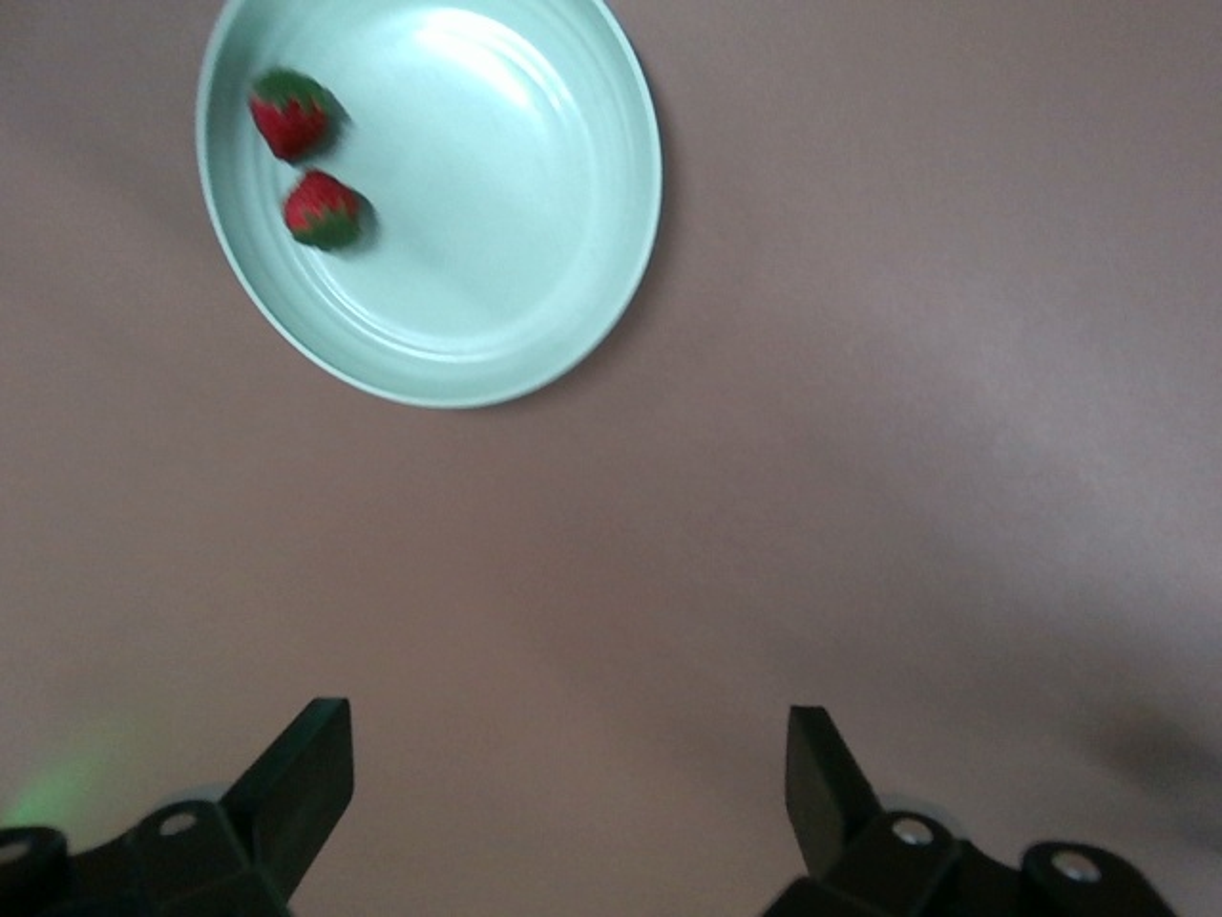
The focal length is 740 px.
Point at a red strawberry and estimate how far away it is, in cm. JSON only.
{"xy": [319, 209], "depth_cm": 31.2}
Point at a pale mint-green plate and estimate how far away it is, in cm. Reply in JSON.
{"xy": [499, 144], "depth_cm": 32.4}
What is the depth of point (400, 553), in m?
0.41
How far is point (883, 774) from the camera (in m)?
0.43
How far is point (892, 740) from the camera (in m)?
0.42
